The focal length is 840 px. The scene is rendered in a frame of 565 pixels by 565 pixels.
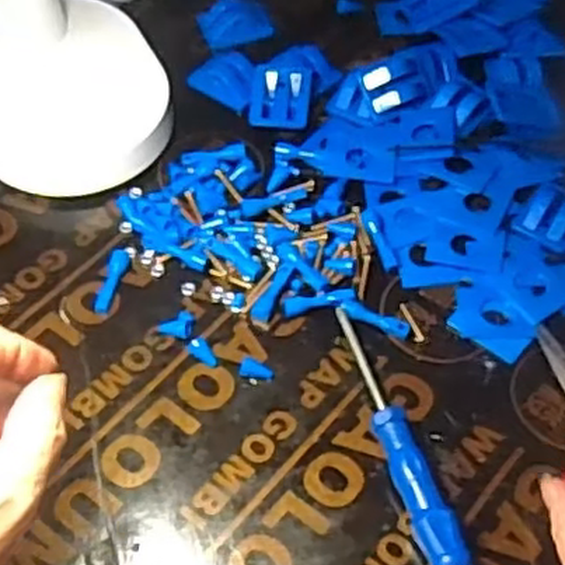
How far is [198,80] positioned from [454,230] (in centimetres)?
19.6

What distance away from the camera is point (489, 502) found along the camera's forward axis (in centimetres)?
37.8

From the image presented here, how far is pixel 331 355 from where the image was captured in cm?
43.2

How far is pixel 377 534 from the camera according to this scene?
370 mm

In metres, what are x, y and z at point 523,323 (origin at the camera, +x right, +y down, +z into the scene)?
(0.127, 0.022, 0.439)

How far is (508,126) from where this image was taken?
0.523 meters

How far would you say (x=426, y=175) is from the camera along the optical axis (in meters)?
0.502

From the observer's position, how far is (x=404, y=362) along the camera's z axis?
0.429 m

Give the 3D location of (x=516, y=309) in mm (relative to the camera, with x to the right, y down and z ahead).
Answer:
(125, 15, 444)

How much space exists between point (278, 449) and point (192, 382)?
58mm

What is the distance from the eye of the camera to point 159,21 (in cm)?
60.9

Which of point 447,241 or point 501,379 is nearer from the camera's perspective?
point 501,379

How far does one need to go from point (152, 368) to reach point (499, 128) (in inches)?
10.15

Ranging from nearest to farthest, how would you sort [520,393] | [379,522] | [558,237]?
1. [379,522]
2. [520,393]
3. [558,237]

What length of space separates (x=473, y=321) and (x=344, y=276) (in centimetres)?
7.3

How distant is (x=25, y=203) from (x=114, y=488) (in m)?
0.194

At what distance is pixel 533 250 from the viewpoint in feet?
1.534

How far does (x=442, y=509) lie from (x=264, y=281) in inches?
6.40

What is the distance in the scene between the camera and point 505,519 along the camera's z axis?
374mm

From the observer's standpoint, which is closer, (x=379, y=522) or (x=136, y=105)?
(x=379, y=522)

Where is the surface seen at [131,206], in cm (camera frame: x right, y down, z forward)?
(-8.6, -4.1, 49.2)

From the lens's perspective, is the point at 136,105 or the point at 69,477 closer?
the point at 69,477

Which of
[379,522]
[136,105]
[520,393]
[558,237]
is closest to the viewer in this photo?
[379,522]
